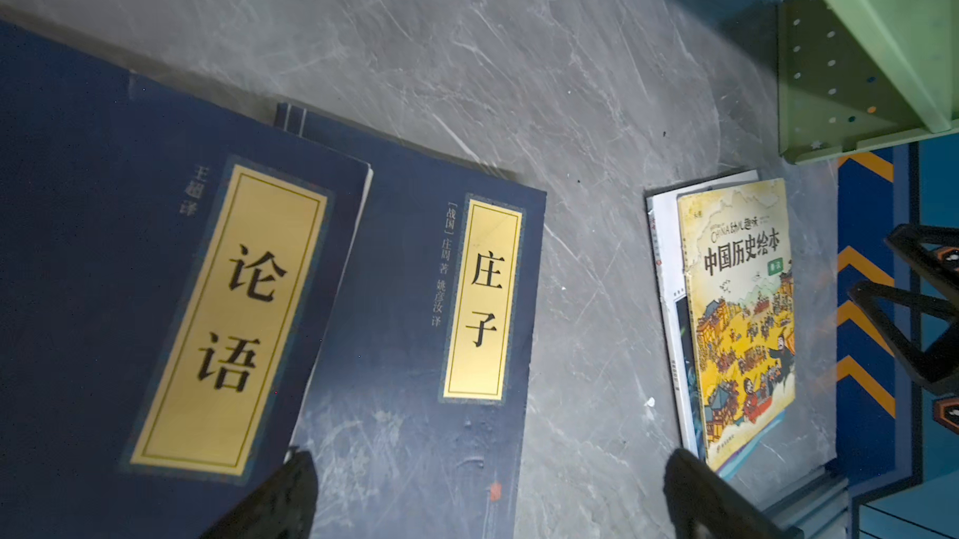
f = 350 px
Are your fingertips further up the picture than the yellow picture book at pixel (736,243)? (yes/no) No.
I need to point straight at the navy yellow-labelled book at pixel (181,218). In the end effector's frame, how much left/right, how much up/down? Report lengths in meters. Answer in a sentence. Aligning the claw with the navy yellow-labelled book at pixel (181,218) in gripper coordinates takes 0.102 meters left and 0.050 meters up.
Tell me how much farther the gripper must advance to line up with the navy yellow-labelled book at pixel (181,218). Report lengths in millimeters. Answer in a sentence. The navy yellow-labelled book at pixel (181,218) lies ahead of the gripper tips, along the gripper axis, by 47 millimeters.
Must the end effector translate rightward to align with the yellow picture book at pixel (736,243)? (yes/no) yes
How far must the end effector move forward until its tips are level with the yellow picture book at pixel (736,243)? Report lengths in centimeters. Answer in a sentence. Moving straight along its axis, the tool tip reaches the level of the yellow picture book at pixel (736,243) after 25.8 centimeters.
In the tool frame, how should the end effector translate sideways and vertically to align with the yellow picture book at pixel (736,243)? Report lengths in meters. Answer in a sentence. In the gripper's own frame, pointing the fingers straight at the yellow picture book at pixel (736,243) calls for a shift of 0.237 meters right and 0.047 meters down.
